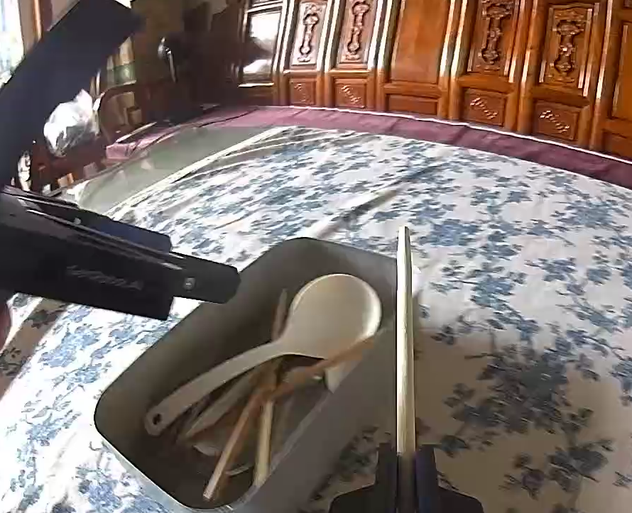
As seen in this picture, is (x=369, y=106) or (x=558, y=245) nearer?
(x=558, y=245)

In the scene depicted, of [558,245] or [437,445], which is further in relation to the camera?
[558,245]

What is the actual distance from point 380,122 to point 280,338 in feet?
3.678

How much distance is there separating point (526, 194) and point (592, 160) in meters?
0.631

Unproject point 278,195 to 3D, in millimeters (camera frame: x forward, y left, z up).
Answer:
(569, 50, 80)

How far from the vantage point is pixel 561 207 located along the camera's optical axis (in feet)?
1.564

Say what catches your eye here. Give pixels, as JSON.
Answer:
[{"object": "single light wooden chopstick", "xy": [405, 370]}]

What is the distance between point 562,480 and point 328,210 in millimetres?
385

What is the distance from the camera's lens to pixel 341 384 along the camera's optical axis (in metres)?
0.211

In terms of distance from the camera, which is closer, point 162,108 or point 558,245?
point 558,245

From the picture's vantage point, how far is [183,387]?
25.4 centimetres

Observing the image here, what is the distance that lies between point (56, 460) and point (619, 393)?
40.4 centimetres

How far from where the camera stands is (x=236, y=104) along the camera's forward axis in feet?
6.080

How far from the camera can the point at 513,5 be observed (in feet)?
3.548

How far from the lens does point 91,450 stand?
0.849 feet

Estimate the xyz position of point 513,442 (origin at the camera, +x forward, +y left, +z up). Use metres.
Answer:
(0.220, -0.114, -0.107)

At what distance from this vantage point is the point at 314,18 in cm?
152.8

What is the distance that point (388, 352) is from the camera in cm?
24.8
